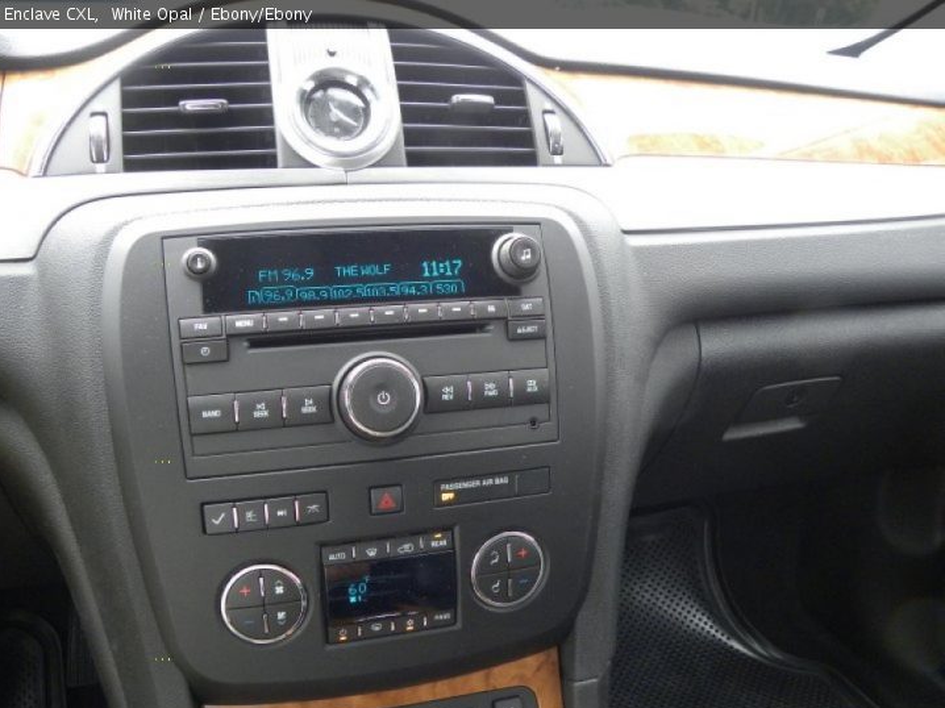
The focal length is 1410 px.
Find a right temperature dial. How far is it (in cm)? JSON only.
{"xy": [507, 570], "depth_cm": 77.4}
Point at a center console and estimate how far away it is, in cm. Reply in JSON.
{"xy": [358, 440], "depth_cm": 73.3}
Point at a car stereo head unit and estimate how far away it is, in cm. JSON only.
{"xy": [352, 267], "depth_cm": 73.6}
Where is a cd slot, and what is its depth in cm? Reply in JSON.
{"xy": [366, 333], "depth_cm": 73.8}
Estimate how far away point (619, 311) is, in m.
0.803
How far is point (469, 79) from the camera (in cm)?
83.8
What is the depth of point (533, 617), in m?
0.787
